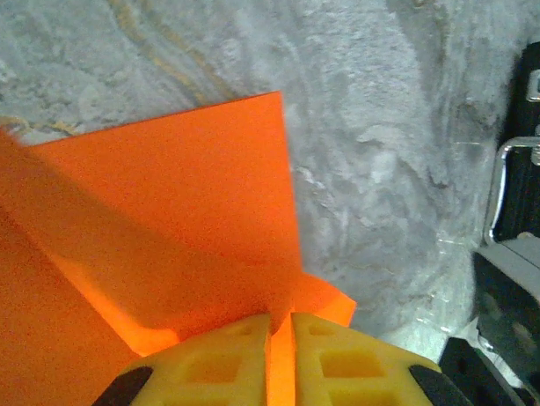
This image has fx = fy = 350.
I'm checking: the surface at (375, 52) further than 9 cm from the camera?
Yes.

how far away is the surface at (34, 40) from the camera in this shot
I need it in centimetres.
6.1 cm.

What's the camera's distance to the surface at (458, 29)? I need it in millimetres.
201 mm.

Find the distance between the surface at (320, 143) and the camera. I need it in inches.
4.8 in.

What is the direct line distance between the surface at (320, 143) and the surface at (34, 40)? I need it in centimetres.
8.7 cm.

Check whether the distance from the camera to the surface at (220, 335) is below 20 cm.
Yes.

